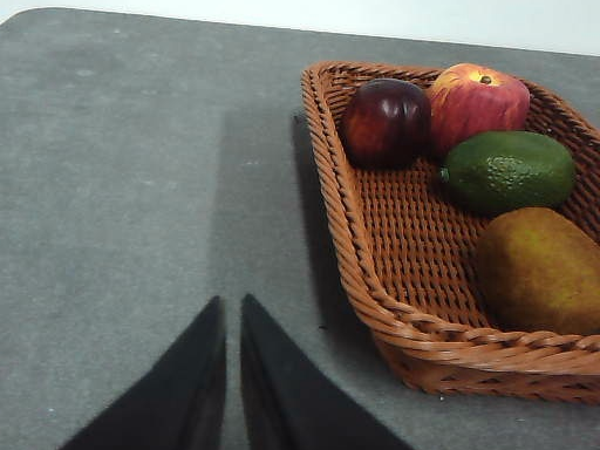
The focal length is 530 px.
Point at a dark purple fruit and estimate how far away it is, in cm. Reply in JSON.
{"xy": [386, 120], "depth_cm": 36.2}
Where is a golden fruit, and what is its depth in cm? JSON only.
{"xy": [541, 271], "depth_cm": 24.7}
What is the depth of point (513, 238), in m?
0.263
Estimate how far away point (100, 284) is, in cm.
28.6
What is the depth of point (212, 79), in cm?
54.2
